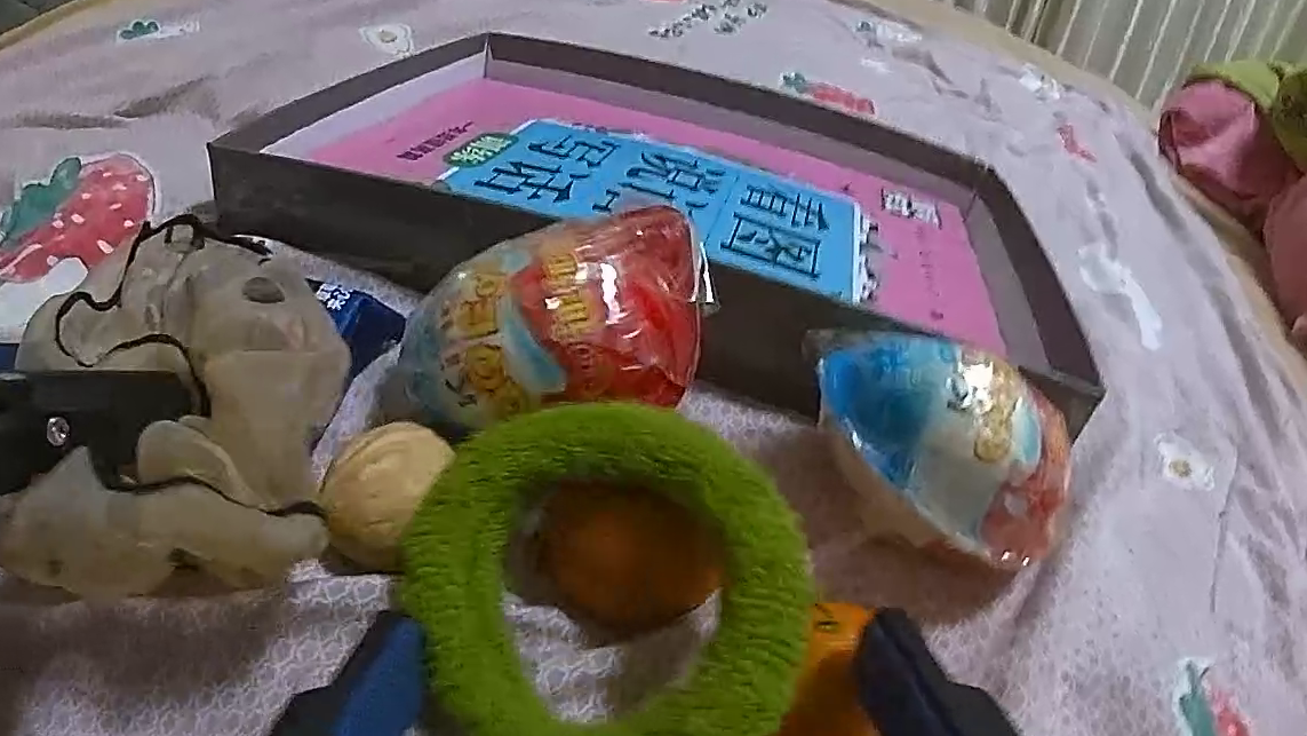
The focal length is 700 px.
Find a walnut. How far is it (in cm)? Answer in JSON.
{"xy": [387, 492], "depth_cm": 13.5}
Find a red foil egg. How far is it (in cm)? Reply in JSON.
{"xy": [570, 318], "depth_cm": 13.8}
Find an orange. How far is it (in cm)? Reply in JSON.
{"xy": [823, 731], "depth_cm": 11.4}
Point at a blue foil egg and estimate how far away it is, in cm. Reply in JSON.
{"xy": [947, 445], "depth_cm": 13.9}
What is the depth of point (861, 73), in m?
0.537
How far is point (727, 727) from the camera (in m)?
0.100
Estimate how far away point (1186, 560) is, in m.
0.183
